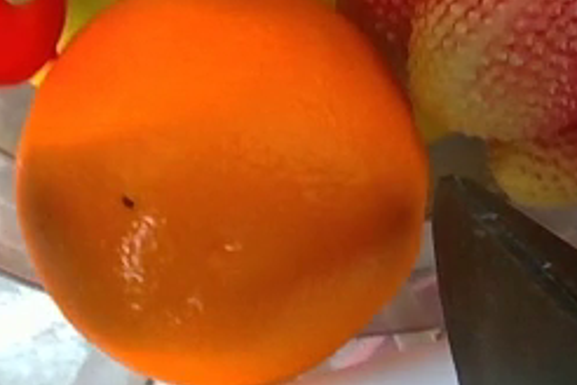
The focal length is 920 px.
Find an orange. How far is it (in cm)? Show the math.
Location: (219, 165)
Edges: (89, 26), (349, 338)
Apparent size = sqrt((349 - 89)^2 + (338 - 26)^2) = 406 px
Physical size: about 6.9 cm
Distance = focal length * physical size / apparent size = 920 * 6.9 / 406 = 15.6 cm
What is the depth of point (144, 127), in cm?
14.5
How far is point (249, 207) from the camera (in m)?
0.142
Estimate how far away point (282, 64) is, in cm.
15.0
